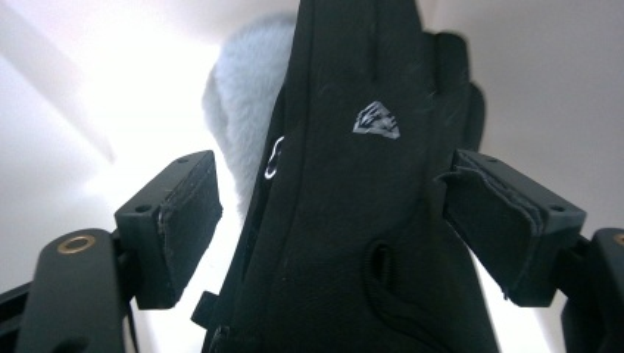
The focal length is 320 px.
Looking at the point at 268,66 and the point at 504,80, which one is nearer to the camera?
the point at 268,66

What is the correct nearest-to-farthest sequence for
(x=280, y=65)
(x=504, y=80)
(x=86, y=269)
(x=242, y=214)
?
(x=86, y=269) → (x=280, y=65) → (x=242, y=214) → (x=504, y=80)

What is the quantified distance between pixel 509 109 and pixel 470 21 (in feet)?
0.234

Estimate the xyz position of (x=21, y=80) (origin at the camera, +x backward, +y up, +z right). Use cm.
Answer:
(-18.7, 5.7, -17.2)

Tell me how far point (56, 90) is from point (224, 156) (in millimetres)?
111

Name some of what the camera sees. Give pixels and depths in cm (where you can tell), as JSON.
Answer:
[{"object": "grey fleece", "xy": [240, 111], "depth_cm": 17.8}, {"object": "glove", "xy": [353, 221]}]

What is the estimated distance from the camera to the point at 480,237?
89 mm

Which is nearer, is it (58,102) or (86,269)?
(86,269)

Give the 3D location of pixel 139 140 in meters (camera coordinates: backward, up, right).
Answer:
(-0.195, 0.022, -0.106)

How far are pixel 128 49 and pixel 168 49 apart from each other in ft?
0.073

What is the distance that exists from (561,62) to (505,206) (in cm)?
21.3

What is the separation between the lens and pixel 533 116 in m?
0.213

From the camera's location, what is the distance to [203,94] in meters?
0.199

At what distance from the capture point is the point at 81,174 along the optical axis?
18.9 cm

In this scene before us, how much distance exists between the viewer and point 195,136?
0.198 m

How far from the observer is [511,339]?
0.180 metres

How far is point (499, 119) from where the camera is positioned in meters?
0.212

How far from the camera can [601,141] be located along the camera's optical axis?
8.28 inches
